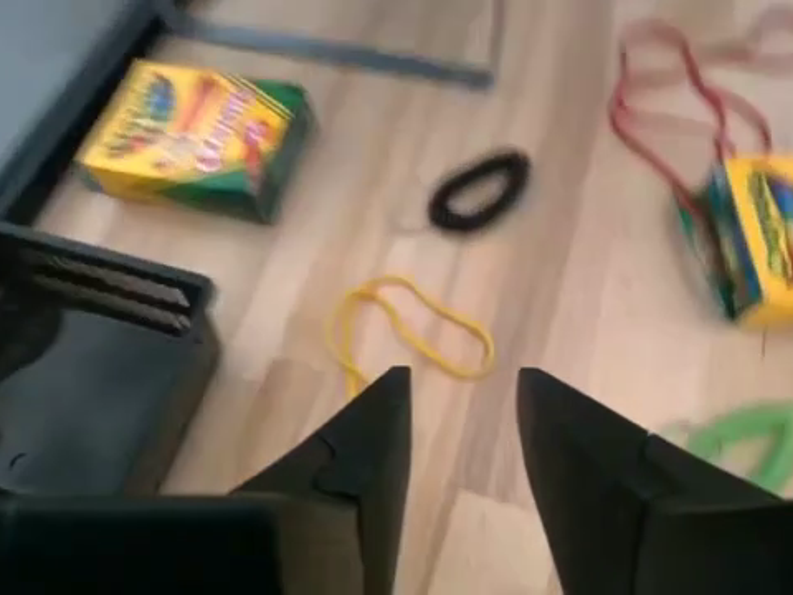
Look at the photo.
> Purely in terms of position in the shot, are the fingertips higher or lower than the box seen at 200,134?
Lower.
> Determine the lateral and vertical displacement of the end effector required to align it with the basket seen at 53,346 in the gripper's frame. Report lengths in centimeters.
Left by 18.6 cm; down by 5.1 cm.
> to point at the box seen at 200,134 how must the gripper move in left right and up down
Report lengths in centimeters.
Left by 12.0 cm; up by 4.3 cm.
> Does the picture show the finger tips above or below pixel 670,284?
Below.
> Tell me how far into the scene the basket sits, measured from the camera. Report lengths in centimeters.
About 25.5 cm.
